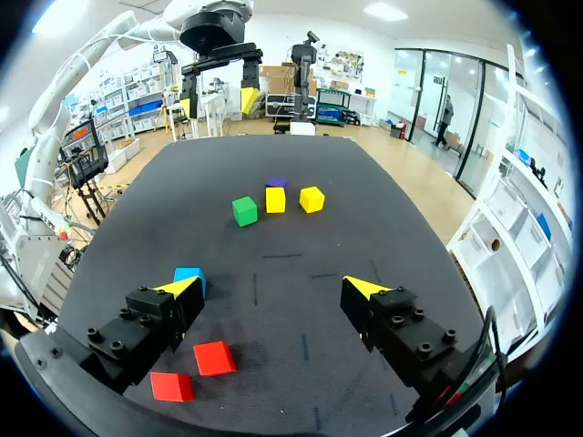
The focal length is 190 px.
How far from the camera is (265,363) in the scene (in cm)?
14.7

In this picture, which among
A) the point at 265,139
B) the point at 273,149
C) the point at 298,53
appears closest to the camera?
the point at 273,149

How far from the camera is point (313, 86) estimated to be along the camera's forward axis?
3.09 metres

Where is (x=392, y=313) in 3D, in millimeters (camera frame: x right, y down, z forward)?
(44, 40, 58)

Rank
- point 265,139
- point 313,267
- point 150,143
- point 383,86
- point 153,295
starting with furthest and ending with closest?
1. point 383,86
2. point 150,143
3. point 265,139
4. point 313,267
5. point 153,295

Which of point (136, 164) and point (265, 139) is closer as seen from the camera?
point (265, 139)

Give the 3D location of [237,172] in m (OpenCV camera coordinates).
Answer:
(-0.094, -0.089, 0.420)

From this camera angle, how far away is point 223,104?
3.07 metres

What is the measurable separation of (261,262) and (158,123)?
4585mm

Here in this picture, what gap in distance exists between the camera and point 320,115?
11.442 feet

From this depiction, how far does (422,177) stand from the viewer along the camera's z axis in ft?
6.80

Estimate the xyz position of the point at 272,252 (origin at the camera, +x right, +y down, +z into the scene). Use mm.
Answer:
(-9, 55, 258)

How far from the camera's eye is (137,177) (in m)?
0.41

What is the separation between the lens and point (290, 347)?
16.2 cm

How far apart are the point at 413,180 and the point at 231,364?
259.4 centimetres

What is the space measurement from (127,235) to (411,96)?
4.99 m

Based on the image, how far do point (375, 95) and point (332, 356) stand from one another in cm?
504.4

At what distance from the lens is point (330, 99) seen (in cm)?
351.7

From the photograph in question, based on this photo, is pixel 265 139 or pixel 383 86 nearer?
pixel 265 139

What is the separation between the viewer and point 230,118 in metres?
3.58

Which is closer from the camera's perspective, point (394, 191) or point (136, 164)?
point (394, 191)

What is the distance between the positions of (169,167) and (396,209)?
0.55 meters

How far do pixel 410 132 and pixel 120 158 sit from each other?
217.96 inches
